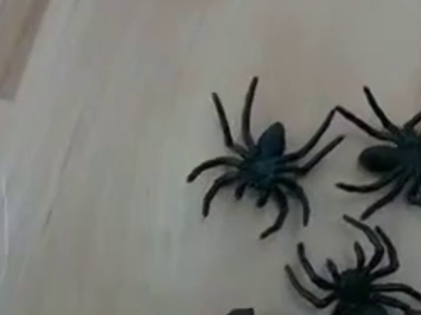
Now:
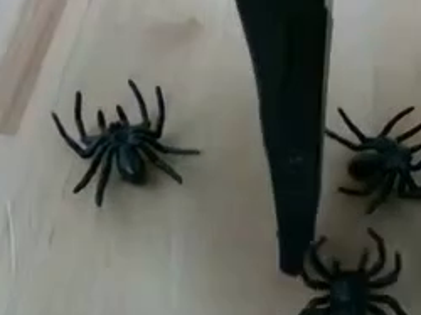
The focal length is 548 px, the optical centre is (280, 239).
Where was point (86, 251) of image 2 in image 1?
[82, 240]
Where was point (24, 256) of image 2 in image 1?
[17, 241]
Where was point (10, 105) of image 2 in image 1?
[10, 59]
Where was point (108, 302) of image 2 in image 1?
[101, 298]
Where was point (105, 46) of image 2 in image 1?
out of view
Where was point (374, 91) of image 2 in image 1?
out of view
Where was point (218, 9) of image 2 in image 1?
out of view
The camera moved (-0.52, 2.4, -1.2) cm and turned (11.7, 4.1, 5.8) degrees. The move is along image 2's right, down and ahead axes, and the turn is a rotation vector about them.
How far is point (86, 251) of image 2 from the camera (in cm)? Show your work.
In image 1: (82, 240)
Lens distortion: small
Without the rotation = (82, 240) rotated by (-11.7, -4.1, -5.8) degrees = (38, 379)
Shift in y = 379 − 251 = 128 px
Pixels from centre = 379 − 239 = 140 px
Depth = (focal length × move down − pixels from centre × move ahead) ÷ shift = (548 × 2.4 − 140 × (-1.2)) ÷ 128 = (1315.2 − (-168)) ÷ 128 = 1483.2 ÷ 128 = 11.6 cm
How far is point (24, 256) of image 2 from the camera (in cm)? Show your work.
In image 1: (17, 241)
Lens distortion: small
Without the rotation = (17, 241) rotated by (-11.7, -4.1, -5.8) degrees = (-34, 388)
Shift in y = 388 − 256 = 132 px
Pixels from centre = 388 − 239 = 149 px
Depth = (focal length × move down − pixels from centre × move ahead) ÷ shift = (548 × 2.4 − 149 × (-1.2)) ÷ 132 = (1315.2 − (-178.8)) ÷ 132 = 1494 ÷ 132 = 11.3 cm
